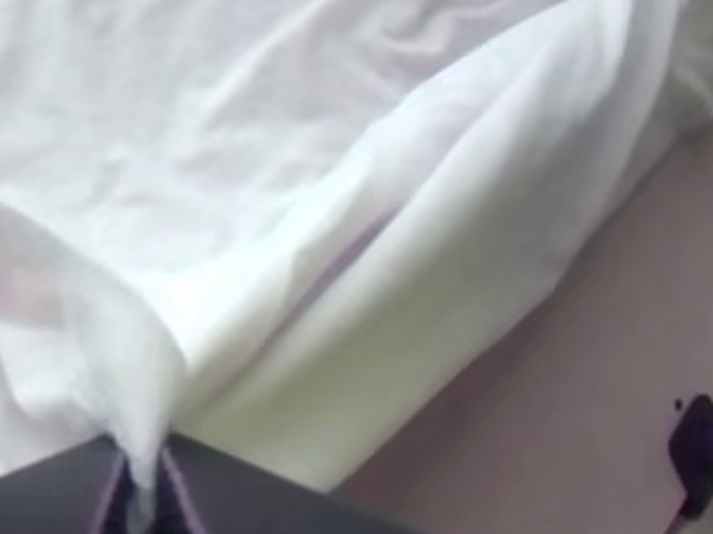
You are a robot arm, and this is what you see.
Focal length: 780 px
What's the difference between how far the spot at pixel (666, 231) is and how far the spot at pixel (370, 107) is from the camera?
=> 0.111 metres.
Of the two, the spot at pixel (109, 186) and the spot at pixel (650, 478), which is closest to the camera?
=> The spot at pixel (109, 186).
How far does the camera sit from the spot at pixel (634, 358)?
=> 0.397 metres.
